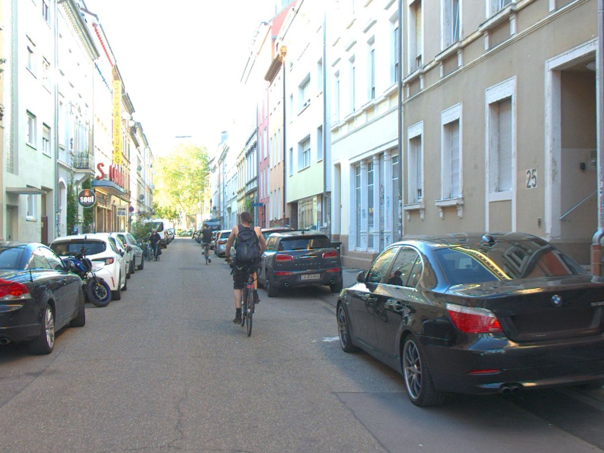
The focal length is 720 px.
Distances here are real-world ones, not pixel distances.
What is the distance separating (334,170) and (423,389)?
22749 mm

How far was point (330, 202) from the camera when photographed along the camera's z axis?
96.9 ft

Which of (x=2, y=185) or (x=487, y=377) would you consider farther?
(x=2, y=185)

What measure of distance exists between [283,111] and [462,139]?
88.5 feet

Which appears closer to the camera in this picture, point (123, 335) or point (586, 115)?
point (123, 335)

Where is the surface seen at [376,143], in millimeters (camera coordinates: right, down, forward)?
(2346, -2490, 22845)

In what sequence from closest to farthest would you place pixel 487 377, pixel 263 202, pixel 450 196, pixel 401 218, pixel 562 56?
pixel 487 377
pixel 562 56
pixel 450 196
pixel 401 218
pixel 263 202

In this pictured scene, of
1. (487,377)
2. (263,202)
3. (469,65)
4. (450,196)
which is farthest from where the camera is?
(263,202)

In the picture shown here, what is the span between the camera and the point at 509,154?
14.1m

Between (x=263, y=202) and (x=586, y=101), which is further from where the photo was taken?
(x=263, y=202)

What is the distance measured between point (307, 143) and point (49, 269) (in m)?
26.6

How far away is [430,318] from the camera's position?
5913mm

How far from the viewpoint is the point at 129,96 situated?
70.6 meters

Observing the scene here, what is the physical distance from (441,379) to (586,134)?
24.3 feet

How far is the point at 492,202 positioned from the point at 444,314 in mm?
8852

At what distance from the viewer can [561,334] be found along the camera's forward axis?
18.3 ft

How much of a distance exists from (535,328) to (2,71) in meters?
21.5

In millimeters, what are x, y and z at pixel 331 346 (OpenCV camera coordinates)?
(398, 1547, 9743)

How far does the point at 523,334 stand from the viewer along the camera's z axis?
577 cm

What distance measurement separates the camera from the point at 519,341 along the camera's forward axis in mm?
5802

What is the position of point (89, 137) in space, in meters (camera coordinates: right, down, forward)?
(-13.32, -5.29, 44.46)

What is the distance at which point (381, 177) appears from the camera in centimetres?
2315

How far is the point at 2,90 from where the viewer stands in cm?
2293
